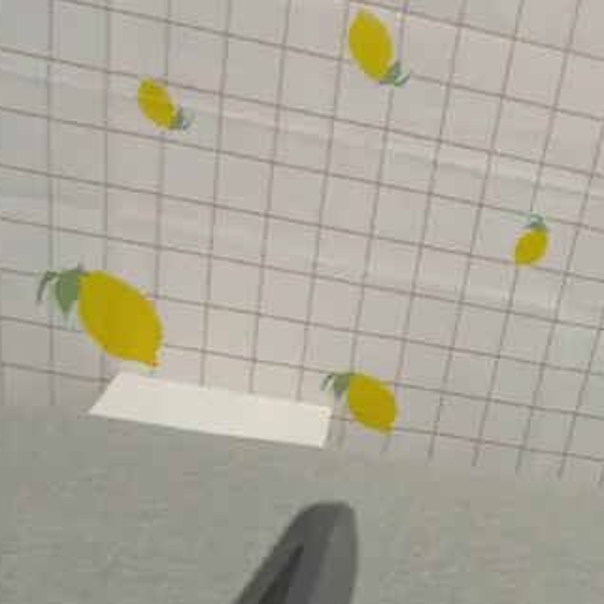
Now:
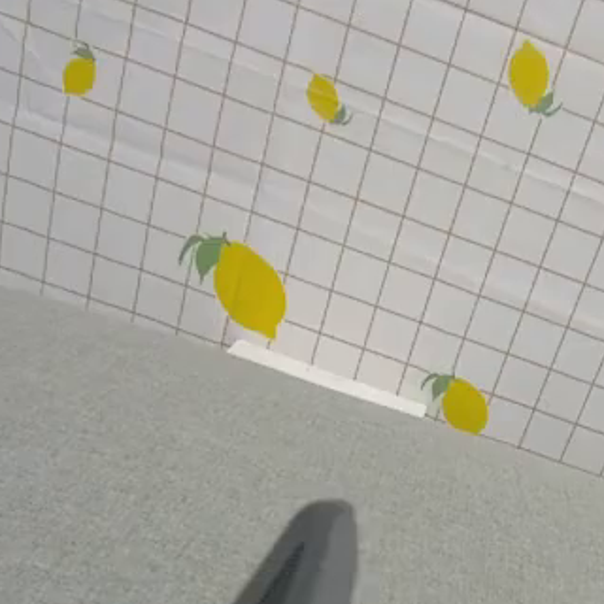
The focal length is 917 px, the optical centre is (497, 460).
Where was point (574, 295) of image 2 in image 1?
[462, 268]
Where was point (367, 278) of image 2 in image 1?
[242, 286]
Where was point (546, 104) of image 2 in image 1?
[395, 74]
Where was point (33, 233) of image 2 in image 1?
out of view
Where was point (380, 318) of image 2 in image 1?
[264, 325]
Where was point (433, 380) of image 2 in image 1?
[332, 380]
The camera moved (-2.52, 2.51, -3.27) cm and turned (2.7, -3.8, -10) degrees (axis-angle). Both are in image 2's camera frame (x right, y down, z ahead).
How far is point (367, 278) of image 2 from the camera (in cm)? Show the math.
Same point in image 1: (242, 286)
Lens distortion: small
With the camera's turn undone = (242, 286) rotated by (-2.7, 3.8, 10) degrees = (337, 297)
Parallax in x = 337 - 367 = -30 px
Pixels from centre = 337 - 497 = -160 px
Depth = (focal length · move right - pixels from centre · move ahead) / parallax = (917 · (-2.52) - (-160) · (-3.27)) / (-30) = (-2310.84 - 523.2) / (-30) = -2834.04 / (-30) = 94.5 cm
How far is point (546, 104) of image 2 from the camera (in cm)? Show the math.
Same point in image 1: (395, 74)
Lens distortion: small
With the camera's turn undone = (395, 74) rotated by (-2.7, 3.8, 10) degrees = (520, 118)
Parallax in x = 520 - 546 = -26 px
Pixels from centre = 520 - 497 = 23 px
Depth = (focal length · move right - pixels from centre · move ahead) / parallax = (917 · (-2.52) - 23 · (-3.27)) / (-26) = (-2310.84 - (-75.21)) / (-26) = -2235.63 / (-26) = 86.0 cm
